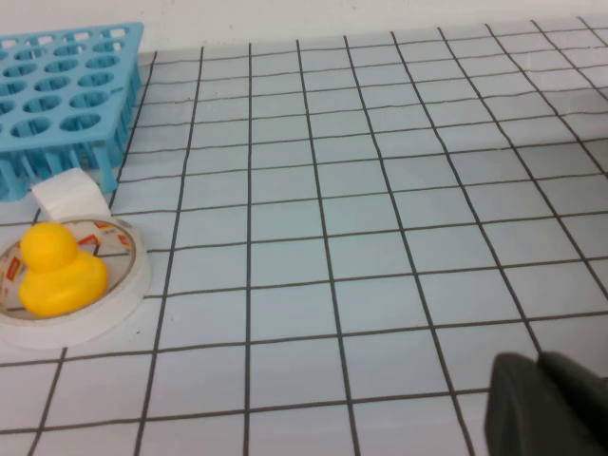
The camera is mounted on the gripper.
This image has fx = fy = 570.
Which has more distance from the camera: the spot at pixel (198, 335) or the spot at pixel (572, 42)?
The spot at pixel (572, 42)
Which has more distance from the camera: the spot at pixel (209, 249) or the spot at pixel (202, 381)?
The spot at pixel (209, 249)
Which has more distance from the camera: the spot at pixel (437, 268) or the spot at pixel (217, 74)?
The spot at pixel (217, 74)
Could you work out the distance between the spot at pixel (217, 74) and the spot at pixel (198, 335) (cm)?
~30.6 centimetres
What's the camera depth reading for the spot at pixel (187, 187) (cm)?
~40.0 centimetres
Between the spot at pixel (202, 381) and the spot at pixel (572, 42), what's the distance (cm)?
~48.0 centimetres
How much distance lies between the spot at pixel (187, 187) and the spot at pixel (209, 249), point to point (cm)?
~6.8 centimetres
